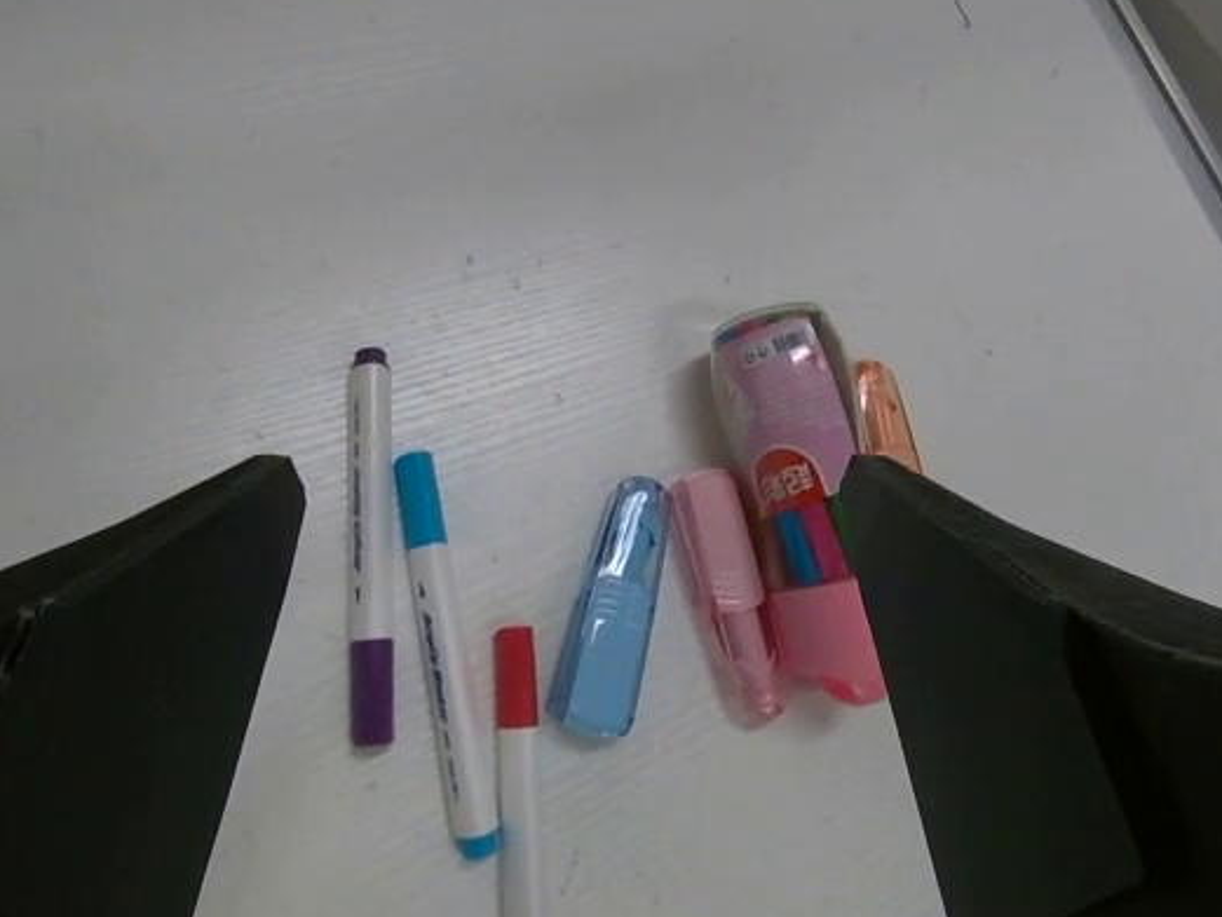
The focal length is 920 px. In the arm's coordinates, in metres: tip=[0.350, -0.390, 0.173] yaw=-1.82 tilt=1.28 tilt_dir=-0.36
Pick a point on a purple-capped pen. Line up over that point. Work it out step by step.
Purple-capped pen: pixel (371, 648)
Spot straight below the gripper: (429, 597)
Error right in the image: about -0.016 m
Error up in the image: about -0.015 m
Image right, in the arm's axes = (cos(yaw), sin(yaw)) = (cos(-1.82), sin(-1.82)) = (-0.247, -0.969)
Image up, in the arm's axes = (-sin(yaw), cos(yaw)) = (0.969, -0.247)
Move = error right * image right + error up * image up = -0.016 * (-0.247, -0.969) + (-0.015) * (0.969, -0.247) = (-0.011, 0.019) m
Goal = tip + move = (0.350, -0.390) + (-0.011, 0.019) = (0.339, -0.371) m
Distance to move = sqrt((-0.011)^2 + 0.019^2) = 0.022 m
Already lined up (within 0.02 m)? 0.022 >= 0.02, so no
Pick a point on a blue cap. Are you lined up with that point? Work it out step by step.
Blue cap: pixel (423, 524)
Spot straight below the gripper: (429, 597)
Error right in the image: about -0.003 m
Error up in the image: about 0.023 m
Image right, in the arm's axes = (cos(yaw), sin(yaw)) = (cos(-1.82), sin(-1.82)) = (-0.247, -0.969)
Image up, in the arm's axes = (-sin(yaw), cos(yaw)) = (0.969, -0.247)
Move = error right * image right + error up * image up = -0.003 * (-0.247, -0.969) + 0.023 * (0.969, -0.247) = (0.023, -0.003) m
Goal = tip + move = (0.350, -0.390) + (0.023, -0.003) = (0.373, -0.393) m
Distance to move = sqrt(0.023^2 + (-0.003)^2) = 0.023 m
Lined up (within 0.02 m)? 0.023 >= 0.02, so no
